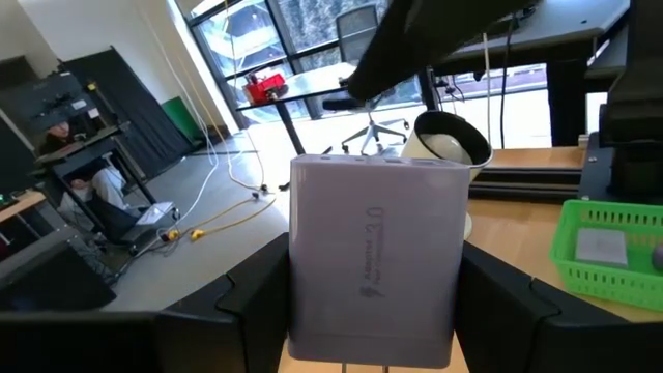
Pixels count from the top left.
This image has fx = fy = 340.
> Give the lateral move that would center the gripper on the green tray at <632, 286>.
Probably 0.278 m to the right.
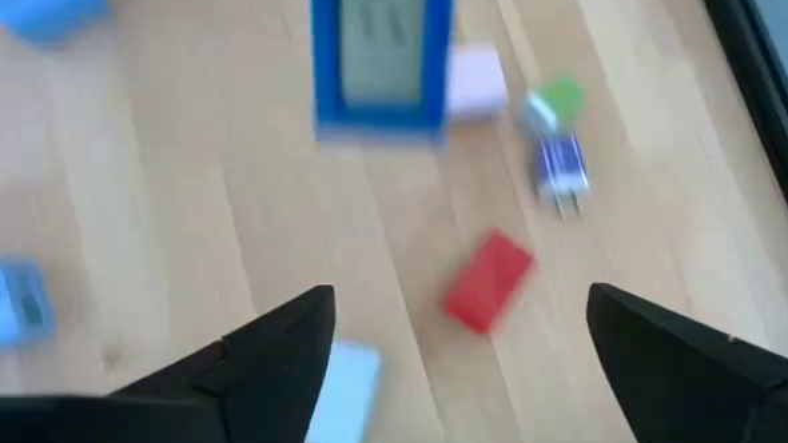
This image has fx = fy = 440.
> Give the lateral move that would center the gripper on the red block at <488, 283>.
Probably 0.029 m to the right.
